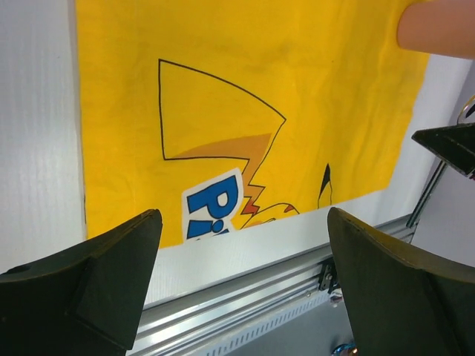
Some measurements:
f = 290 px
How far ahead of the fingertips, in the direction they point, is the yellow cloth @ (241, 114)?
17.2cm
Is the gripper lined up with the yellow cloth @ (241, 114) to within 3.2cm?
No
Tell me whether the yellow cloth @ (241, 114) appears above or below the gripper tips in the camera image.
Above
